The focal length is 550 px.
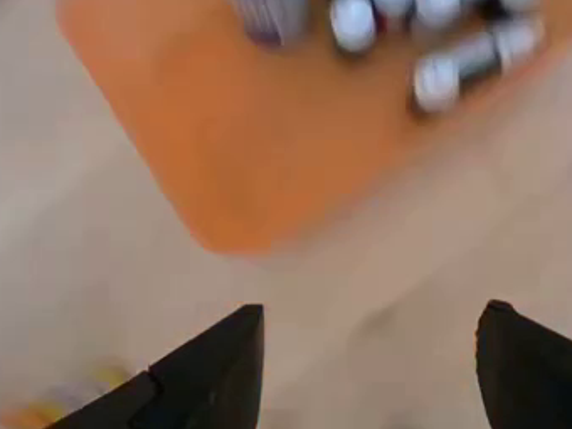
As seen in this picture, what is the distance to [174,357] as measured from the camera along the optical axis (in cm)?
7.9

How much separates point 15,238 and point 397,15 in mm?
217

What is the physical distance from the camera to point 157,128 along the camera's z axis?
0.910 feet

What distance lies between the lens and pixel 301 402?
26.2 centimetres

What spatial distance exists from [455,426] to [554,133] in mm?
149

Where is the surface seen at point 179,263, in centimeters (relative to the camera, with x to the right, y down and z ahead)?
(-5.3, 2.4, 27.2)

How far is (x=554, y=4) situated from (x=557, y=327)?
0.156 meters

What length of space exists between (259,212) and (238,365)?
18.8cm

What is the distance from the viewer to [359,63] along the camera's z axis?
0.884 ft

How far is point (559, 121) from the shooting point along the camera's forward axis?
0.259 meters

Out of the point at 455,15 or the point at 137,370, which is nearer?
the point at 137,370

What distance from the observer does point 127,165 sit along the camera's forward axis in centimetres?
27.7

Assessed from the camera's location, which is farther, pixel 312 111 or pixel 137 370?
pixel 312 111

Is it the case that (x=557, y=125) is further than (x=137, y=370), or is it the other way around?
(x=557, y=125)

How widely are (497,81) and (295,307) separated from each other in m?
0.147

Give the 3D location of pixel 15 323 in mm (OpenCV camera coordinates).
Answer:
(-137, 56, 277)

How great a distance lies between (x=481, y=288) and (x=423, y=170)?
6.3cm

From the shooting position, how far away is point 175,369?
0.076 m

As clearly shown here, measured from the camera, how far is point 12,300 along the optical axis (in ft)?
0.913

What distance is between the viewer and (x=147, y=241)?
0.274m

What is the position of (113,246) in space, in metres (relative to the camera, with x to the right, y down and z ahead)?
(-0.086, 0.016, 0.275)
